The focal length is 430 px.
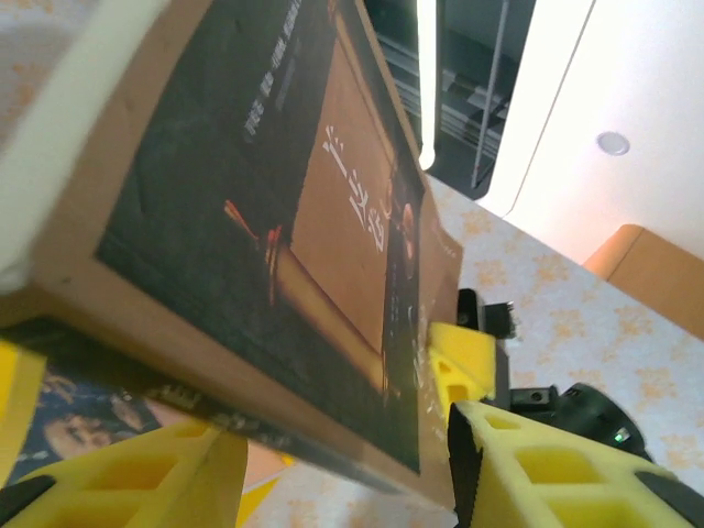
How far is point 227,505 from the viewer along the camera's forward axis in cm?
8.0

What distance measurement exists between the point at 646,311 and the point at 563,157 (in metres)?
1.784

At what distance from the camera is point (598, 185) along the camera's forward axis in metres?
2.180

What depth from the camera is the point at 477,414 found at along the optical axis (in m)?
0.082

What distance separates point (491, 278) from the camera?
28.52 inches

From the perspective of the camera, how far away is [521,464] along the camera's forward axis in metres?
0.069

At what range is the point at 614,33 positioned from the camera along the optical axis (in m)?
1.535

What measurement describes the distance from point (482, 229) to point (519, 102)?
1.651 m

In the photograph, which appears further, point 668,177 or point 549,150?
point 549,150

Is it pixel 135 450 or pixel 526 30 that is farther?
pixel 526 30

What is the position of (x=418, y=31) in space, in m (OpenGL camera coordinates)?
(0.349, 1.136, -2.089)

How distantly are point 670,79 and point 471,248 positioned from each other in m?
1.383

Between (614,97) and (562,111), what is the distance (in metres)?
0.248

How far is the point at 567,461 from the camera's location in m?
0.070

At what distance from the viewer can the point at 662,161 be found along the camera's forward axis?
182.3 cm

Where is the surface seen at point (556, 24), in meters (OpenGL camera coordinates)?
(0.806, 0.925, -1.649)

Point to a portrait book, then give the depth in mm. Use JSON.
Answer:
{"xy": [65, 407], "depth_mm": 272}

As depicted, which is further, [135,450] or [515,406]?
[515,406]
